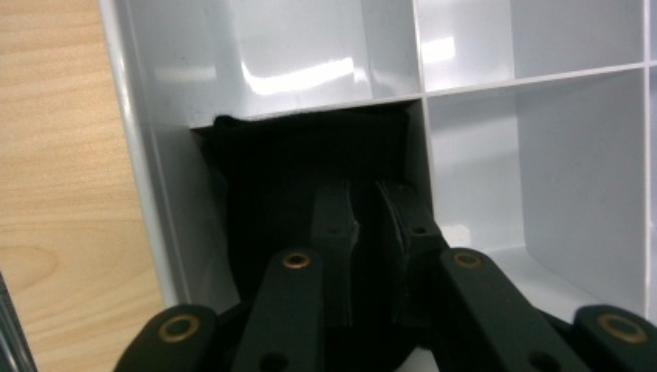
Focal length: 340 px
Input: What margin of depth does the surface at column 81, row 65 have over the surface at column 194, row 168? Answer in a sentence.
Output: The depth gap between the surface at column 194, row 168 and the farther surface at column 81, row 65 is 4.4 cm.
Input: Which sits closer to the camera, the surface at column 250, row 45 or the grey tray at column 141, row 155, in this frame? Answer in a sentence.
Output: Out of the surface at column 250, row 45 and the grey tray at column 141, row 155, closest to the camera is the grey tray at column 141, row 155.
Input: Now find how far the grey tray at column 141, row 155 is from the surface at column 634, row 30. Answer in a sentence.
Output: Going straight from the surface at column 634, row 30 to the grey tray at column 141, row 155 covers 12.5 cm.
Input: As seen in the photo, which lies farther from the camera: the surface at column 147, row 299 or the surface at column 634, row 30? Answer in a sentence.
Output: Comparing the surface at column 147, row 299 with the surface at column 634, row 30, the object at greater depth is the surface at column 147, row 299.
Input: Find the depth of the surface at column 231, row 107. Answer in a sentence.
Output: The surface at column 231, row 107 lies at roughly 13.1 cm from the camera.
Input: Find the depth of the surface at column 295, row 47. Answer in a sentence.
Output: By my estimate, the surface at column 295, row 47 is 13.3 cm from the camera.
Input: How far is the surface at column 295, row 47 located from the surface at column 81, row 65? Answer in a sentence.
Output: Measured in 3D, the distance from the surface at column 295, row 47 to the surface at column 81, row 65 is 8.2 cm.
